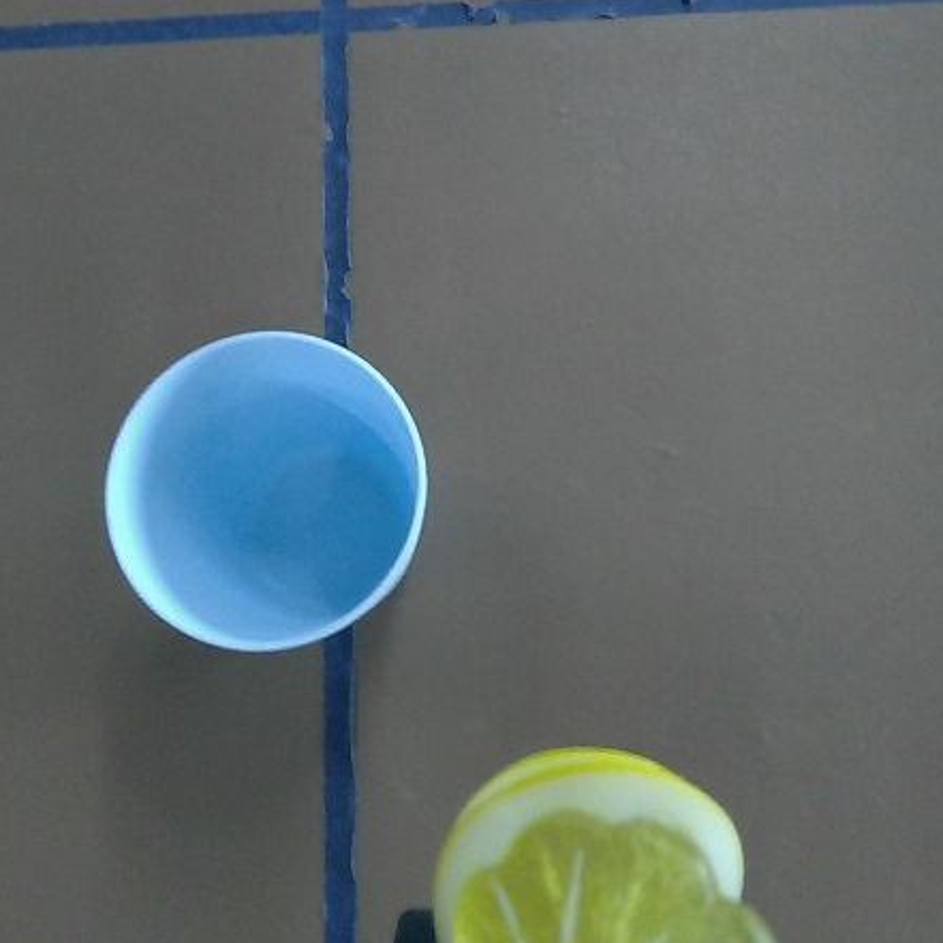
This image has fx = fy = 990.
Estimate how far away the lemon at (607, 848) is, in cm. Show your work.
Physical size ≈ 4.2 cm
Edges: (443, 848), (740, 848)
Size in pixels = 740 - 443 = 297 px
Depth = focal length * physical size / size in pixels = 990 * 4.2 / 297 = 14.0 cm
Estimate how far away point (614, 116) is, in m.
0.348
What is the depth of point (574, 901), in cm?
12.7
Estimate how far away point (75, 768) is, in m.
0.304
